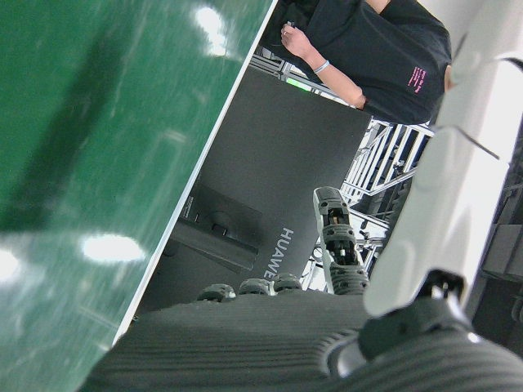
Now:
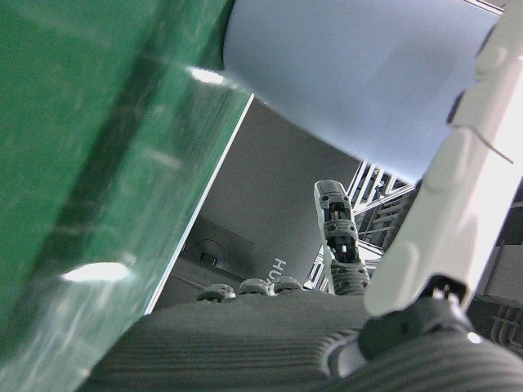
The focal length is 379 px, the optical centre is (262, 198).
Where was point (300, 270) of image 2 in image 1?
[308, 239]
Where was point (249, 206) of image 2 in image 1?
[257, 177]
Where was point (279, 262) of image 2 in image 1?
[287, 231]
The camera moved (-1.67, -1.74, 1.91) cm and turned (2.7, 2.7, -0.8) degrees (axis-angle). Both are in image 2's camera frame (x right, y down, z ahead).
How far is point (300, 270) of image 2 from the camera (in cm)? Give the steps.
In image 1: (308, 239)
Lens distortion: small
Corrected for the turn = (308, 239) rotated by (-2.7, -2.7, 0.8) degrees = (289, 257)
Parallax in y = 257 - 270 = -13 px
Pixels from centre = 257 - 198 = 59 px
Depth = (focal length * move down - pixels from centre * move ahead) / parallax = (379 * (-1.74) - 59 * 1.91) / (-13) = (-659.46 - 112.69) / (-13) = -772.15 / (-13) = 59.4 cm
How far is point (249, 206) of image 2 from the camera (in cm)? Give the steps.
In image 1: (257, 177)
Lens distortion: small
Corrected for the turn = (257, 177) rotated by (-2.7, -2.7, 0.8) degrees = (239, 195)
Parallax in y = 195 - 206 = -11 px
Pixels from centre = 195 - 198 = -3 px
Depth = (focal length * move down - pixels from centre * move ahead) / parallax = (379 * (-1.74) - (-3) * 1.91) / (-11) = (-659.46 - (-5.73)) / (-11) = -653.73 / (-11) = 59.4 cm
